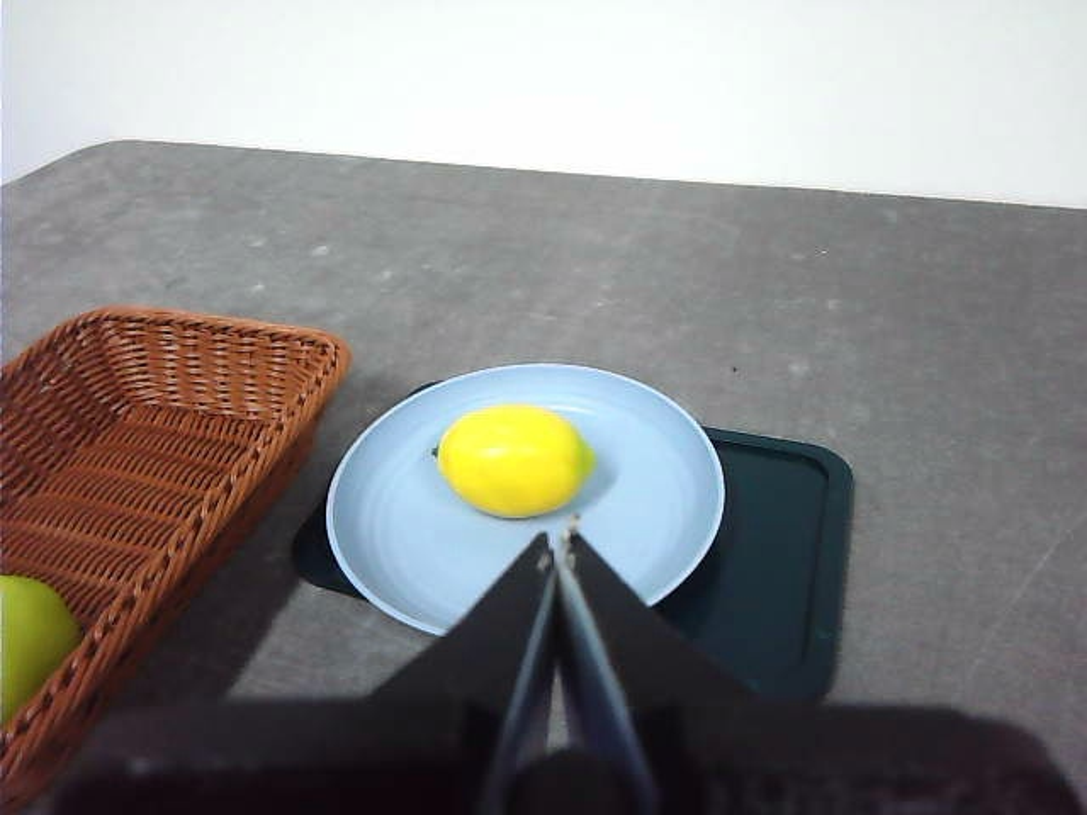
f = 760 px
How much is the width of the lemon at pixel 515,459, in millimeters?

Approx. 64 mm

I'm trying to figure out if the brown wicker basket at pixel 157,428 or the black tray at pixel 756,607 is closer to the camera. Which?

The black tray

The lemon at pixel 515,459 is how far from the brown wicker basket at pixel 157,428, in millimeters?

Approx. 244 mm

